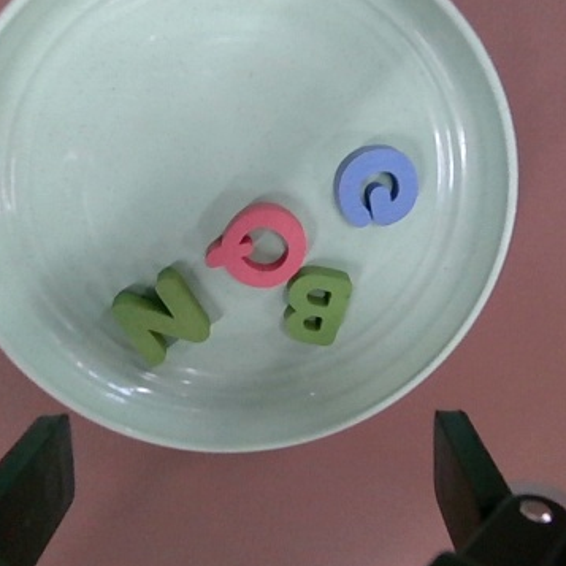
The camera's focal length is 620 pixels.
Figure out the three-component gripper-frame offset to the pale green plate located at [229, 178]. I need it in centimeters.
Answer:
The hand-frame displacement from the fingertips to the pale green plate is 1.3 cm left, 5.9 cm up and 7.6 cm forward.
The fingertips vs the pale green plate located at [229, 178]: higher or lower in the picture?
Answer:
In the picture, the fingertips appear lower than the pale green plate located at [229, 178].
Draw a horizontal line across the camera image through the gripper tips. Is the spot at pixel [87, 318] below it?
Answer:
No.
